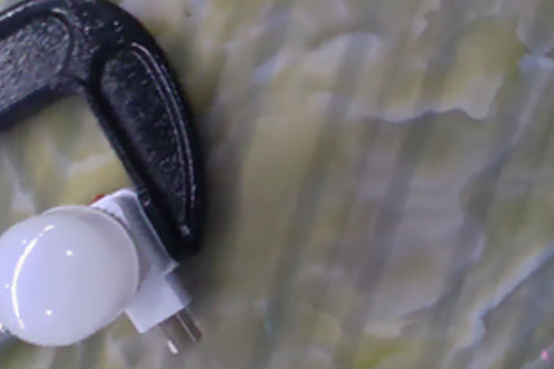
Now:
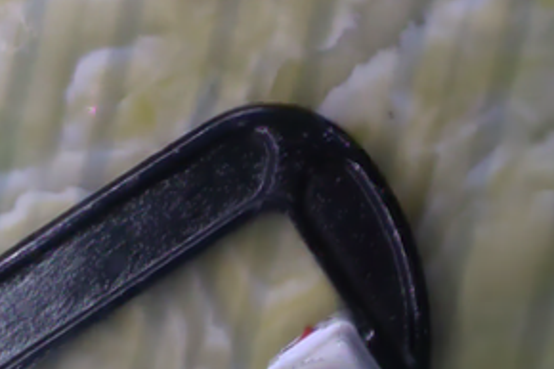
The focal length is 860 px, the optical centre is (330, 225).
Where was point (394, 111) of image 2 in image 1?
[191, 10]
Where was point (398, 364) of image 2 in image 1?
[175, 231]
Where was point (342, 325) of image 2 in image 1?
[125, 193]
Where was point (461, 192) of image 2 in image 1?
[247, 87]
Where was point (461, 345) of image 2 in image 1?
[239, 221]
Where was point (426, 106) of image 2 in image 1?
[219, 7]
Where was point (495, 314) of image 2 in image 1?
[270, 196]
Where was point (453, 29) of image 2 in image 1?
out of view
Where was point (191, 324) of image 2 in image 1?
out of view
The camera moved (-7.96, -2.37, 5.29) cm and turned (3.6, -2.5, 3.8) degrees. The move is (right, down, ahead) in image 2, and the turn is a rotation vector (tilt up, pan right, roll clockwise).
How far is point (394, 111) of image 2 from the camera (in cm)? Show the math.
Same point in image 1: (191, 10)
Lens distortion: small
Corrected for the turn = (191, 10) rotated by (-3.6, 2.5, -3.8) degrees = (219, 76)
Parallax in x = 219 - 394 = -175 px
Pixels from centre = 219 - 330 = -111 px
Depth = (focal length · move right - pixels from centre · move ahead) / parallax = (860 · (-7.96) - (-111) · 5.29) / (-175) = (-6845.6 - (-587.19)) / (-175) = -6258.41 / (-175) = 35.8 cm
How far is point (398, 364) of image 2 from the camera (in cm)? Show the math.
Same point in image 1: (175, 231)
Lens distortion: small
Corrected for the turn = (175, 231) rotated by (-3.6, 2.5, -3.8) degrees = (216, 294)
Parallax in x = 216 - 398 = -182 px
Pixels from centre = 216 - 330 = -114 px
Depth = (focal length · move right - pixels from centre · move ahead) / parallax = (860 · (-7.96) - (-114) · 5.29) / (-182) = (-6845.6 - (-603.06)) / (-182) = -6242.54 / (-182) = 34.3 cm
